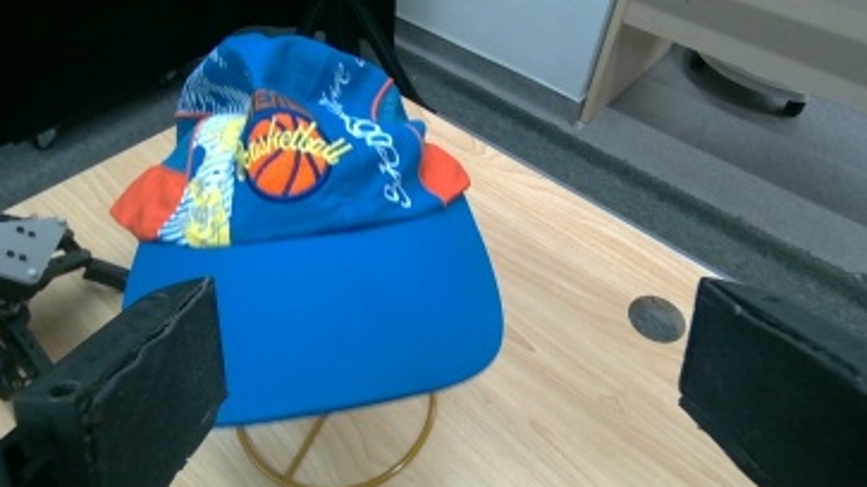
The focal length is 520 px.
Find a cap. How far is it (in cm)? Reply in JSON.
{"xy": [302, 204], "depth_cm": 18.9}
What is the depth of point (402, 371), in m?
0.170
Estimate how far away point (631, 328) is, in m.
0.453
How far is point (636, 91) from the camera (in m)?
1.694
